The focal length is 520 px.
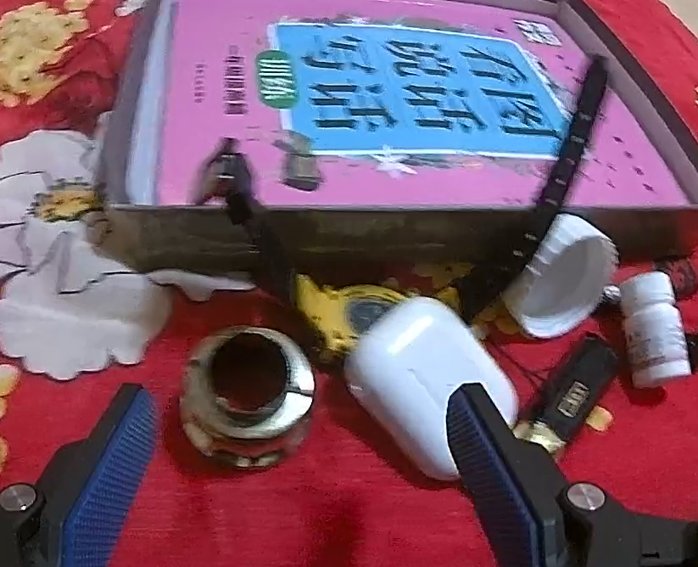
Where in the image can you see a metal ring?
(246,397)

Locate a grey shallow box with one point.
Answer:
(482,244)

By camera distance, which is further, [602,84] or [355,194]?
[355,194]

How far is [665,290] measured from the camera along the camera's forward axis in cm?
20.0

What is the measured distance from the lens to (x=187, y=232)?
6.86 inches

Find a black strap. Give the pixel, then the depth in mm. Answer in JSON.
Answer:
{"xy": [571, 147], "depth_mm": 143}

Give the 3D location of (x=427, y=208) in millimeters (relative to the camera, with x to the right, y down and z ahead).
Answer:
(28, -26, 182)

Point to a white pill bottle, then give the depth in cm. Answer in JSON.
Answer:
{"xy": [656, 329], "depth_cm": 19.3}

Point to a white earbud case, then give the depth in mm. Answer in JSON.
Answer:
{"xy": [427, 380], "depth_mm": 161}

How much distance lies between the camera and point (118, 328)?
16.8 cm

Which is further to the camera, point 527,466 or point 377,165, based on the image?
point 377,165

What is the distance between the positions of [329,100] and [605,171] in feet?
0.52

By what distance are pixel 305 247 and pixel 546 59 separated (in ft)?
0.79

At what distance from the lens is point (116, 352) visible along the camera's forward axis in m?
0.17

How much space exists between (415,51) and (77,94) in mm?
193

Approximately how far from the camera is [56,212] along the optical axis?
0.614ft

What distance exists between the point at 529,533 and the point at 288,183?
17.4cm

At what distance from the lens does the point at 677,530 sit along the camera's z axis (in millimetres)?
71

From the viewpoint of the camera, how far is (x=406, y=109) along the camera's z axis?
0.840 feet

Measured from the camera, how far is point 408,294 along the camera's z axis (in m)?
0.21

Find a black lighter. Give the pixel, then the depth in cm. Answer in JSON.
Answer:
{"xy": [575, 393], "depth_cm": 17.5}

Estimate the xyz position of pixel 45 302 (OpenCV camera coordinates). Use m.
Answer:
(-0.106, 0.008, 0.161)
